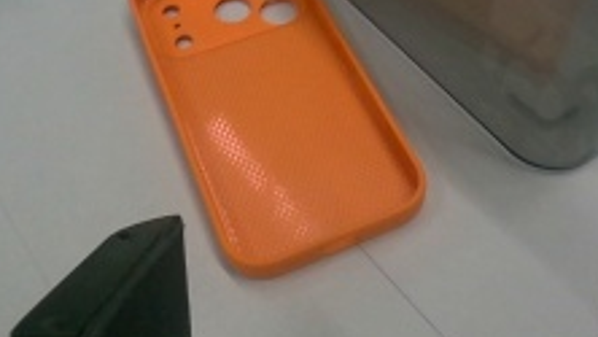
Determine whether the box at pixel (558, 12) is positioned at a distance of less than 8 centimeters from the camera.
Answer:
no
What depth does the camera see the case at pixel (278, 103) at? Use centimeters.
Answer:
The camera is 23.6 centimeters from the case at pixel (278, 103).
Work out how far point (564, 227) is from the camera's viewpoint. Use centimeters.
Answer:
Point (564, 227) sits about 19.8 centimeters away.
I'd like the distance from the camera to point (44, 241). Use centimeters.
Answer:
I'd estimate 21.5 centimeters.
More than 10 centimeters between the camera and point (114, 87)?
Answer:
yes
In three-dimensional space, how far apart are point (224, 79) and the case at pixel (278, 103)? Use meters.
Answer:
Best guess: 0.026 meters.
